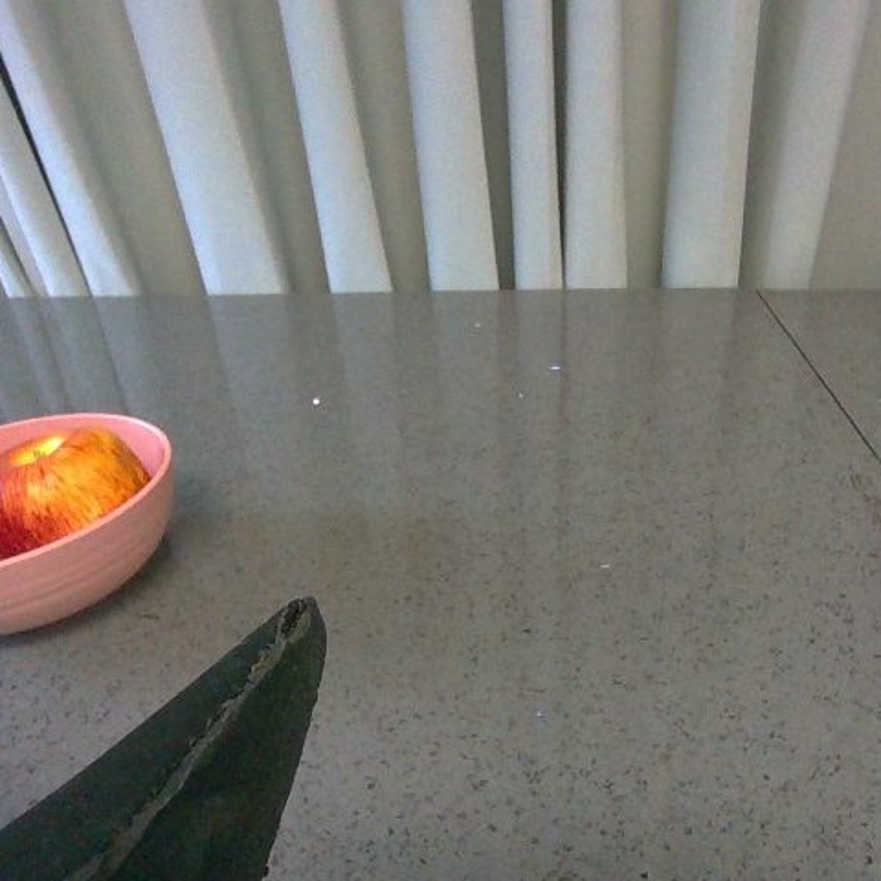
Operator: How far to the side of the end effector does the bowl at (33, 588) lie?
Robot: Left: 208 millimeters.
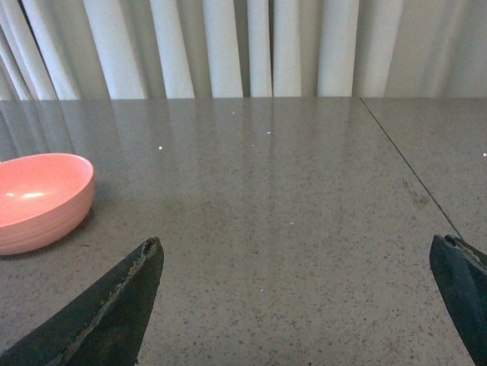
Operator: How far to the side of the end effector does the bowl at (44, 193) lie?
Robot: Left: 259 millimeters.
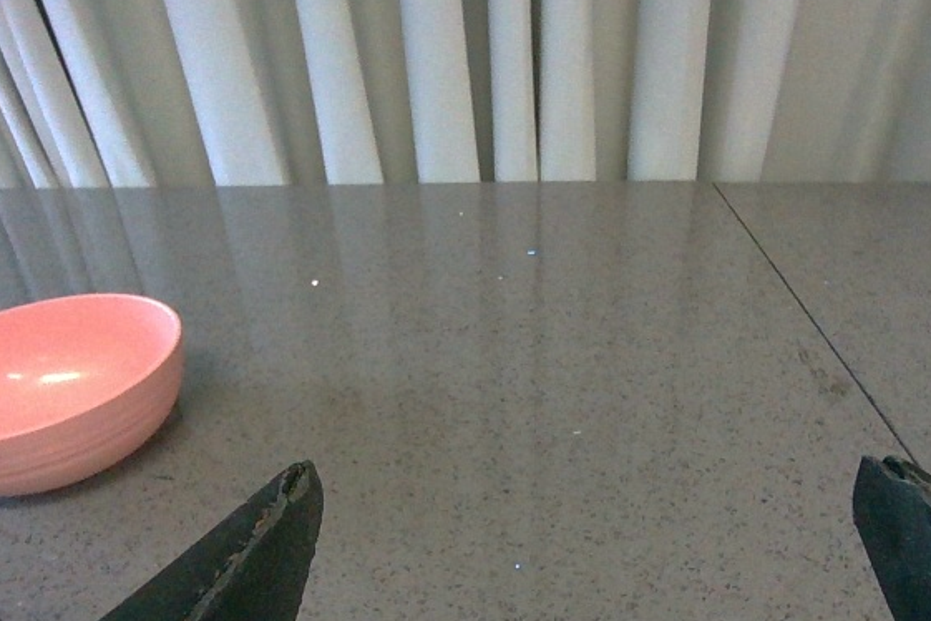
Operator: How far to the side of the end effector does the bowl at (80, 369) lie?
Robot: Left: 262 millimeters.
